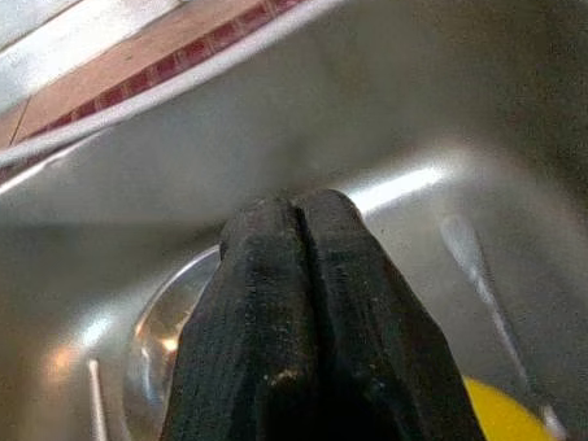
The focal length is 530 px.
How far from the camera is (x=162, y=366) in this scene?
0.342m

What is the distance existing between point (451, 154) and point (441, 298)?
0.085 metres

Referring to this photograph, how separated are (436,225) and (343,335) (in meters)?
0.273

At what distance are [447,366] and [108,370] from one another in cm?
34.5

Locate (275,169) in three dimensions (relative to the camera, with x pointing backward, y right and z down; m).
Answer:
(-0.322, -0.012, -0.032)

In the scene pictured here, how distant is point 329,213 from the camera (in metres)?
0.087

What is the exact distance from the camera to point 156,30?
12.71 inches

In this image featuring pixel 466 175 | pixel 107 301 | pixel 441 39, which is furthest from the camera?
pixel 107 301

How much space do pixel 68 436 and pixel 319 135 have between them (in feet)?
0.850

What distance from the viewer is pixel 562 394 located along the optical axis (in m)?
0.248

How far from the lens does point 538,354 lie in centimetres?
26.3

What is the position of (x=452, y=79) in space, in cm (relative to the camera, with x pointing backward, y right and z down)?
(-27.5, 8.2, -7.4)

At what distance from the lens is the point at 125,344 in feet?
1.206

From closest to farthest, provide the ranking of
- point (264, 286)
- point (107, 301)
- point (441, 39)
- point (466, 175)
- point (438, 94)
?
point (264, 286), point (441, 39), point (438, 94), point (466, 175), point (107, 301)

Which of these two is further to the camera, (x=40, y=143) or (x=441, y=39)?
(x=40, y=143)

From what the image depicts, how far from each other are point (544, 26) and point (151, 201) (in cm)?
23.0

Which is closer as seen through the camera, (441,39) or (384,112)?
(441,39)

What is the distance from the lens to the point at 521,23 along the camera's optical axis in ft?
0.735

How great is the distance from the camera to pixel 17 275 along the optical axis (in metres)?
0.335

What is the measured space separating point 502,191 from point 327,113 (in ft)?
0.352

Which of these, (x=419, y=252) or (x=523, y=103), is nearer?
(x=523, y=103)

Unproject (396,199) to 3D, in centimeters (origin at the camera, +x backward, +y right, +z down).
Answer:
(-33.7, 6.4, -1.4)

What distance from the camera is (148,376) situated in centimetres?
34.3
